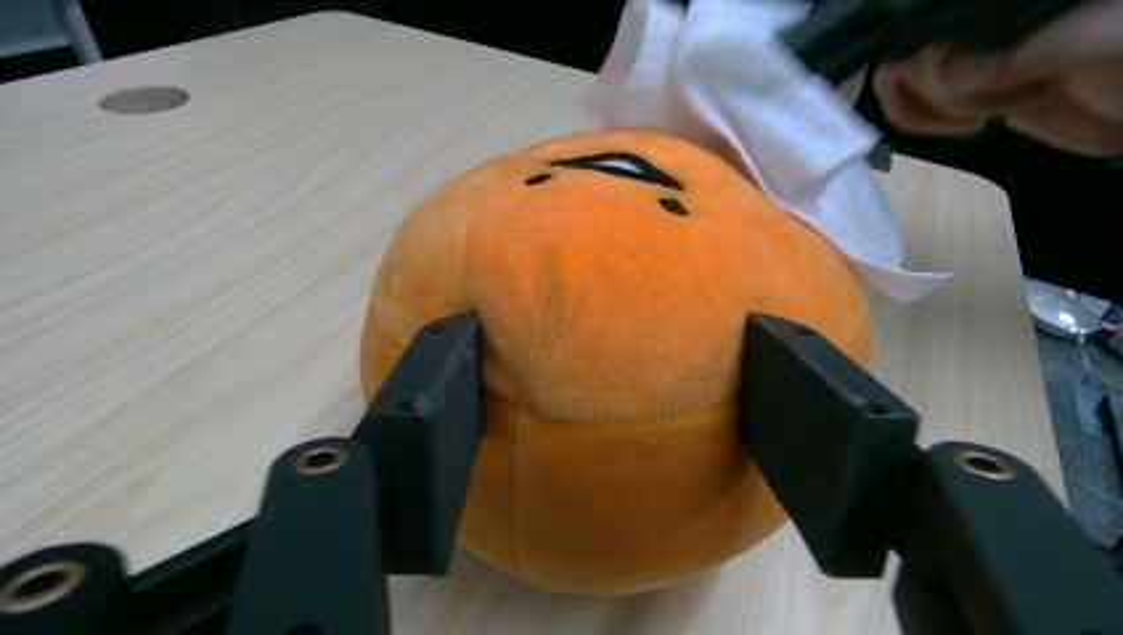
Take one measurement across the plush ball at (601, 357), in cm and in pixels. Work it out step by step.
Physical span ≈ 7.3 cm
Opposite edges: (393, 243), (737, 432)
Span in the image = √((737 − 393)² + (432 − 243)²) = 393 px
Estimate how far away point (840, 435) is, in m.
0.070
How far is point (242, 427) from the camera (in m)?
0.186
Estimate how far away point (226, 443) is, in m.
0.181
